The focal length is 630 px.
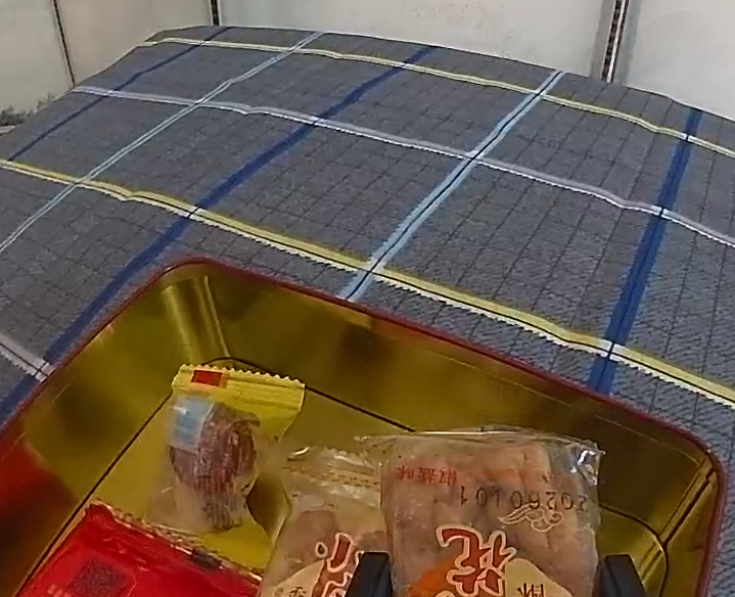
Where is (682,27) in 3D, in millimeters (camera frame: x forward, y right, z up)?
(499, 275, 268)

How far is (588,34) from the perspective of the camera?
0.55 metres

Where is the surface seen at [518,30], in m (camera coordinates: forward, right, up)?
(0.590, 0.140, 0.279)

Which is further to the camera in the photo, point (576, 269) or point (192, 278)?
point (576, 269)

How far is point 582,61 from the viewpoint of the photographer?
576 mm

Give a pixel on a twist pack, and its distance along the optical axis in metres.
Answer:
(312, 564), 0.151 metres

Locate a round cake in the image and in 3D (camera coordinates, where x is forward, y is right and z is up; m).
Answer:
[220, 447], at (0.168, -0.042, -0.040)

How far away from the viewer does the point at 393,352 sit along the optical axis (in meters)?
0.18

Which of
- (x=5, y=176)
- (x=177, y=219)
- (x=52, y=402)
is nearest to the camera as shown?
(x=52, y=402)

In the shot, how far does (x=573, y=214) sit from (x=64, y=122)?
1.243 ft

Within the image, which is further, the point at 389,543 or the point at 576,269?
the point at 576,269

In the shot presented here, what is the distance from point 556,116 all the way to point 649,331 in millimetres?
198

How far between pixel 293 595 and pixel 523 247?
0.609ft

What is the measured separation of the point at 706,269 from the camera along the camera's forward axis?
0.859 ft

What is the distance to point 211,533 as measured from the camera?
6.91 inches

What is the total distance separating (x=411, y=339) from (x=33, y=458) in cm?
11.9

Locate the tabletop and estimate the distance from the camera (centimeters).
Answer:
(511, 227), 28.8 centimeters

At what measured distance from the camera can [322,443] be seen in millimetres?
198

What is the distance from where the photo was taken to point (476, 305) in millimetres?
249

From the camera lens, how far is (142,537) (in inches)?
6.57
